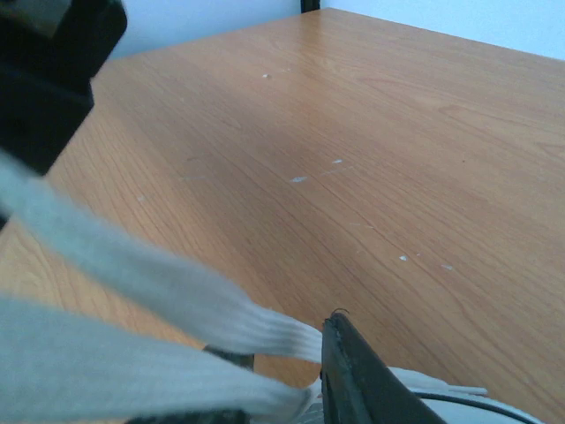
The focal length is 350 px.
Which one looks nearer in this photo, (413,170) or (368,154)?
(413,170)

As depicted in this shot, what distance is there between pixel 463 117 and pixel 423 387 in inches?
10.42

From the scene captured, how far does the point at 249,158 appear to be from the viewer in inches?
11.52

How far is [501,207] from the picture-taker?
229 mm

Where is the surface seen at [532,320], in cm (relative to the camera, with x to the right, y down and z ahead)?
(12.3, 5.4, 16.8)

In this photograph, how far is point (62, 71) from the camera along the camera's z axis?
7.1 cm

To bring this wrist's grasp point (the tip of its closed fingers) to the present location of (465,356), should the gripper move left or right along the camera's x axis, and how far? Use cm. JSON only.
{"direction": "right", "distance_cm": 8.3}

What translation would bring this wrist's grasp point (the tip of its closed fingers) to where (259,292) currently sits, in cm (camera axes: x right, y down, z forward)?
(-1.4, 1.1, 9.6)

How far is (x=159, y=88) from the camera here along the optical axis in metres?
0.423

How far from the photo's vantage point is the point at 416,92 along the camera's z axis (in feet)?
1.205

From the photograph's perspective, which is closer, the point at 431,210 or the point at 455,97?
the point at 431,210

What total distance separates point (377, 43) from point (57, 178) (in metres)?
0.441

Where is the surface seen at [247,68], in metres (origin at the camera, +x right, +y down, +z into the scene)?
(-0.047, -0.189, 0.455)

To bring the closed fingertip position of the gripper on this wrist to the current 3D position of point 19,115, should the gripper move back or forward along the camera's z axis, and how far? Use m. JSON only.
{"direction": "back", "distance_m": 0.021}

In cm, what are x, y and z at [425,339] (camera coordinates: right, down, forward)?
(6.9, 6.2, 16.5)

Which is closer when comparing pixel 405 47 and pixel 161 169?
pixel 161 169

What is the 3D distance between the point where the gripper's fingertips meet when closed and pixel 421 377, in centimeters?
9.0

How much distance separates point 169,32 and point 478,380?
646mm

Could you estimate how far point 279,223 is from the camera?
23.2cm

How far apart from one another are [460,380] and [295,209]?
13.7 cm

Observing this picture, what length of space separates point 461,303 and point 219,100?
31.4 cm

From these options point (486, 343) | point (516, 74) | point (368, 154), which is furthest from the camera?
point (516, 74)

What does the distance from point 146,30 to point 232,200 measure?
0.469 metres

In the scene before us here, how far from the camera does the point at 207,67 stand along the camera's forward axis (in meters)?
0.468

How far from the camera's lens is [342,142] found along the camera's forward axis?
302 millimetres

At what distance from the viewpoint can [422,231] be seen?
21.7 centimetres

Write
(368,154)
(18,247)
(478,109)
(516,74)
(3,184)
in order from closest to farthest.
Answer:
(3,184) < (18,247) < (368,154) < (478,109) < (516,74)
